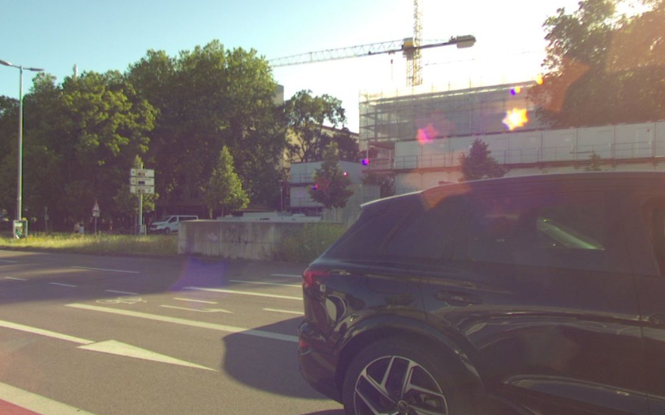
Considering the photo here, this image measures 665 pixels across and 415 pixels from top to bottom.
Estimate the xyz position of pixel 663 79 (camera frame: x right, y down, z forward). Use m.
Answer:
(30.10, -11.45, 59.81)

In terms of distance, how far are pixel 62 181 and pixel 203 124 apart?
65.2 feet

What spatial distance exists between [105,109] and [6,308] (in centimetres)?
5435

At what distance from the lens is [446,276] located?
3282mm

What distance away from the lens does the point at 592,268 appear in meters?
3.09

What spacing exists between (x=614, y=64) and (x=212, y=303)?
173 feet

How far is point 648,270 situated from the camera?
2.86 meters

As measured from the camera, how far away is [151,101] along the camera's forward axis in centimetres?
6924

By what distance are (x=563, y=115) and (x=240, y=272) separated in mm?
54422

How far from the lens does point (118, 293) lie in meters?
10.9

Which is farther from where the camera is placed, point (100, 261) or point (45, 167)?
point (45, 167)

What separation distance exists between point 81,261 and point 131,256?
160 centimetres

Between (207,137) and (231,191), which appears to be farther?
(207,137)

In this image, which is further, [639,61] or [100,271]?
[639,61]

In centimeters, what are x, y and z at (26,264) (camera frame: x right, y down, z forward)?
(-947, 173, 1737)

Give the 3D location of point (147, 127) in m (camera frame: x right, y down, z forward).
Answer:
(-20.24, -8.48, 63.01)

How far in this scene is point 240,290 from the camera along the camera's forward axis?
11283 mm

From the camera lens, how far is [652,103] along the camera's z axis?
169 feet

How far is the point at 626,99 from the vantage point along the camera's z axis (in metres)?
63.6

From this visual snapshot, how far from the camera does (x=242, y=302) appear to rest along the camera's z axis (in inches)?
388

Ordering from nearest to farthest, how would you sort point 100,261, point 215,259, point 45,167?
1. point 215,259
2. point 100,261
3. point 45,167

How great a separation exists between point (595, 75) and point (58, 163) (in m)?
50.4

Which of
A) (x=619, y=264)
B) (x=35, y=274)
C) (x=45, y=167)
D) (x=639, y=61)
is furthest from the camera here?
(x=45, y=167)
